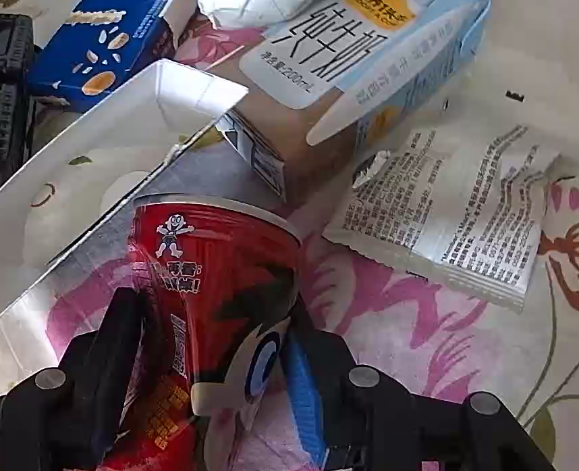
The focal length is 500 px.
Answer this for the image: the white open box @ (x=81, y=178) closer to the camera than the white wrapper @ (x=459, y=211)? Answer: Nope.
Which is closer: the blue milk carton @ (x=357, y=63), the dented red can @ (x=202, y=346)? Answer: The dented red can.
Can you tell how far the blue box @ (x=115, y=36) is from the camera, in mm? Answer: 163mm.
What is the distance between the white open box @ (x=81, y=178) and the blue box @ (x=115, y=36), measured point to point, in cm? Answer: 7cm.
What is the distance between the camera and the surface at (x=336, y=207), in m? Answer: 0.15m.
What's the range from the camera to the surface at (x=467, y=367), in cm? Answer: 13cm.
